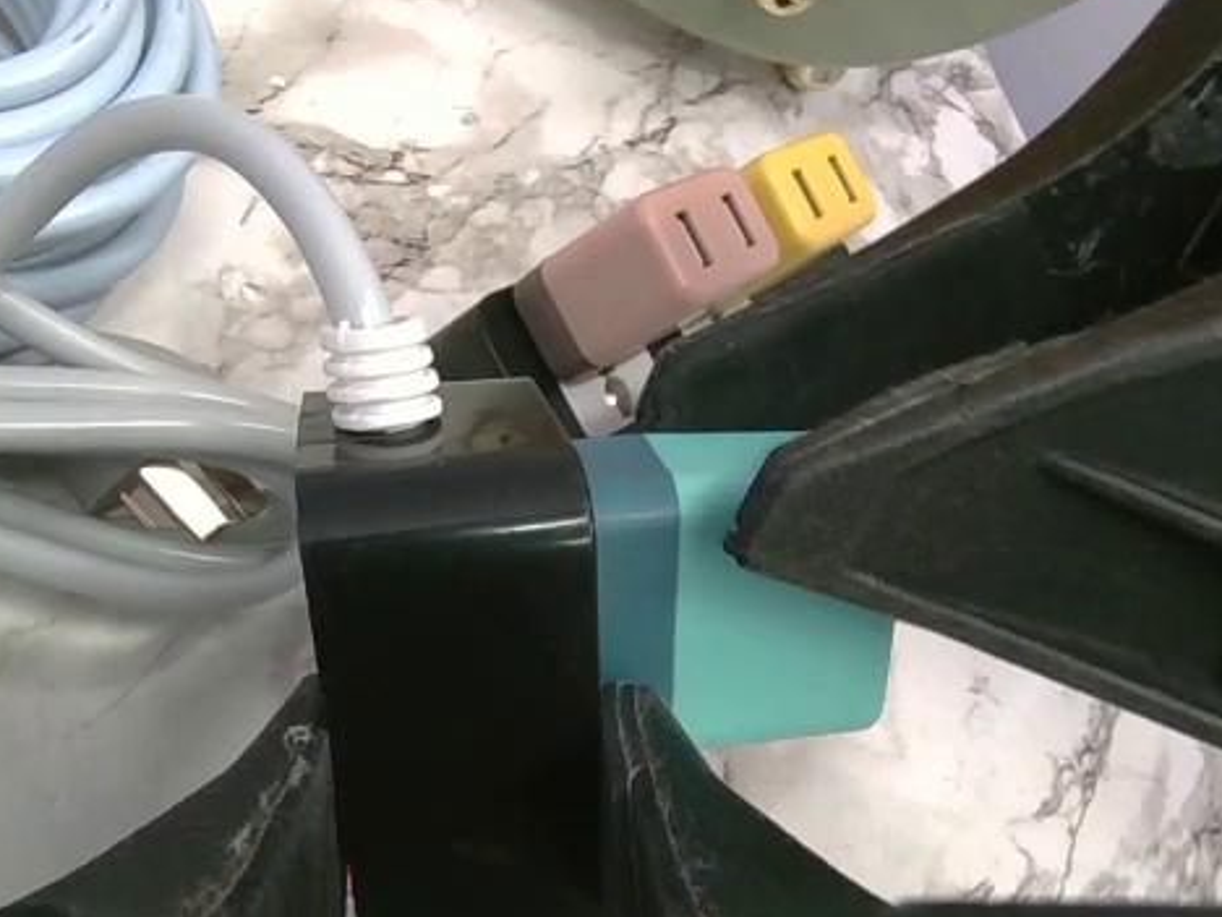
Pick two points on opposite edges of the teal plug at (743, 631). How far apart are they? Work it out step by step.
Actual span ≈ 4.3 cm
Endpoints: (722, 434), (756, 743)
Span in the image = √((756 − 722)² + (743 − 434)²) = 311 px
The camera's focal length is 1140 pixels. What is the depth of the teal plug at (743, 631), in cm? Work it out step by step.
Depth = focal length × actual span / span in the image = 1140 × 4.3 / 311 = 15.8 cm
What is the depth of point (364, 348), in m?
0.13
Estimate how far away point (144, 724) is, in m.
0.21
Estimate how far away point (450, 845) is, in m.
0.13
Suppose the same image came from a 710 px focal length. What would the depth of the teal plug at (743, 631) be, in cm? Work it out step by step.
Depth = focal length × actual span / span in the image = 710 × 4.3 / 311 = 9.8 cm
